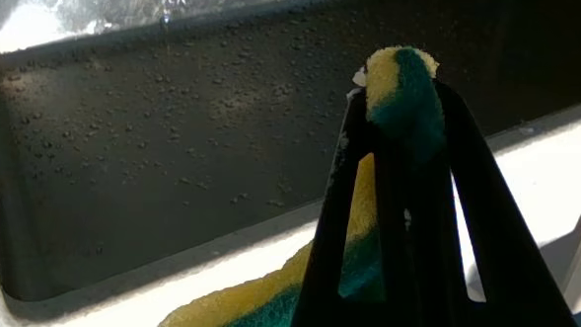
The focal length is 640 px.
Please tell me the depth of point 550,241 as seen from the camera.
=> Point 550,241 lies at roughly 17.3 inches from the camera.
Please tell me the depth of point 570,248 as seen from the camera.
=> Point 570,248 lies at roughly 17.9 inches from the camera.
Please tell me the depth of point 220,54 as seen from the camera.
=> Point 220,54 lies at roughly 17.3 inches from the camera.
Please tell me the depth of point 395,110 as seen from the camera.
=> Point 395,110 lies at roughly 4.4 inches from the camera.
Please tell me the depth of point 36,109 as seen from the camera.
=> Point 36,109 lies at roughly 15.0 inches from the camera.
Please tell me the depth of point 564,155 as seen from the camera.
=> Point 564,155 lies at roughly 15.2 inches from the camera.
